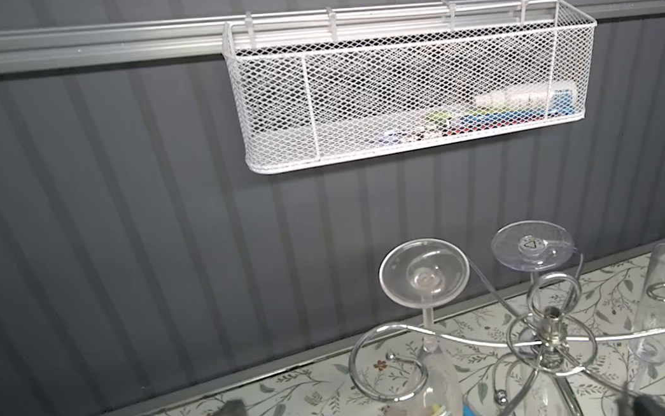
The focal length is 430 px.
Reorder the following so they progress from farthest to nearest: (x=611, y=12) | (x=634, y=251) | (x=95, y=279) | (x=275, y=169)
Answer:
(x=634, y=251) > (x=95, y=279) > (x=611, y=12) > (x=275, y=169)

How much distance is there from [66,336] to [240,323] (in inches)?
8.05

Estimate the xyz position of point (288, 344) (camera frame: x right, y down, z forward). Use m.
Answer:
(-0.059, 0.202, 0.736)

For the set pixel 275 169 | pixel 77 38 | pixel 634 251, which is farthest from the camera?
pixel 634 251

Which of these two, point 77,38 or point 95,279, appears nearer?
point 77,38

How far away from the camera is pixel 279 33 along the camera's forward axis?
48.2 centimetres

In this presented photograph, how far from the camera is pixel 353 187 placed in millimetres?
614

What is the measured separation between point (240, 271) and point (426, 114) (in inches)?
13.74

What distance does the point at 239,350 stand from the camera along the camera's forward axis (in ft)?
2.373

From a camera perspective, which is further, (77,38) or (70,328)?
(70,328)

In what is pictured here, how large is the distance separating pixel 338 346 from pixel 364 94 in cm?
43.0

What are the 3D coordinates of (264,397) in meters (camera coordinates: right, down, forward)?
(-0.086, 0.249, 0.668)

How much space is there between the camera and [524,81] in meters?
0.447

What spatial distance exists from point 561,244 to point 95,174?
1.664 ft

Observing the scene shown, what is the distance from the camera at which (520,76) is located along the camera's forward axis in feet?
1.461

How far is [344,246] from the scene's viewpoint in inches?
26.03

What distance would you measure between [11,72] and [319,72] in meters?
0.309

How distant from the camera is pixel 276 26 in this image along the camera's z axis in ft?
1.564

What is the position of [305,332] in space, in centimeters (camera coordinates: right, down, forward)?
(-3.4, 18.5, 73.0)

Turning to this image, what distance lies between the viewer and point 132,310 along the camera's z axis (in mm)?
656

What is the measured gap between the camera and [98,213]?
582mm

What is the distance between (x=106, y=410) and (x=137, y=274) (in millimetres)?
231

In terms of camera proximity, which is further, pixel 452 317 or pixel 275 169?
pixel 452 317
